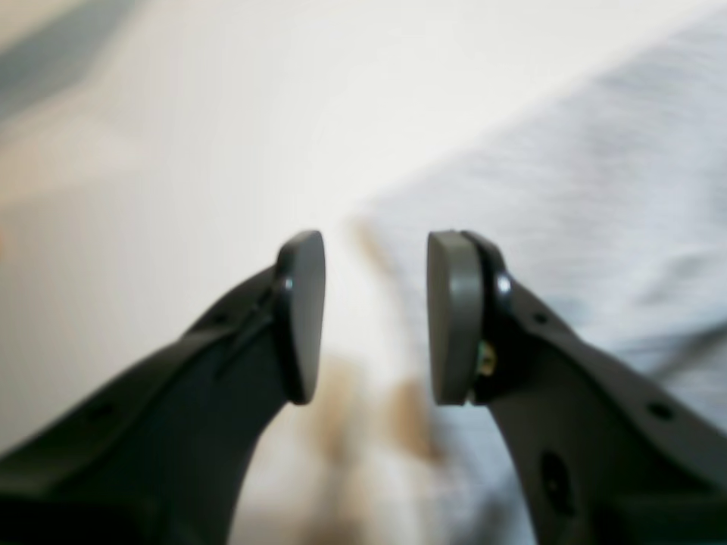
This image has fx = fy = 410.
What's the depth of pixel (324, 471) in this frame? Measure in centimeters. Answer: 21.6
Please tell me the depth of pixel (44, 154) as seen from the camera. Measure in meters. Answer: 0.390
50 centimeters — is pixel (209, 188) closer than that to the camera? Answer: yes
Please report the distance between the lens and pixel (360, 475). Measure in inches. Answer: 8.1
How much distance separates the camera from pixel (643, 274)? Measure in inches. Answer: 6.2
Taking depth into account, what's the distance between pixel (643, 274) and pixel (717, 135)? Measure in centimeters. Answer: 6.2
